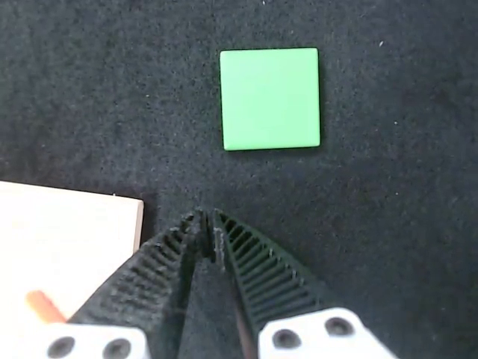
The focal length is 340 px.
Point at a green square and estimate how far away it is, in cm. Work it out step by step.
Location: (269, 99)
Edges: (268, 49), (272, 148)
Size in pixels = sqrt((272 - 268)**2 + (148 - 49)**2) = 99 px
Physical size ~ 3.6 cm
Distance = focal length * physical size / size in pixels = 340 * 3.6 / 99 = 12.4 cm
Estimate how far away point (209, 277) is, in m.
0.136
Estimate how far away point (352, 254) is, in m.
0.137
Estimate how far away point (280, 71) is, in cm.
12.5
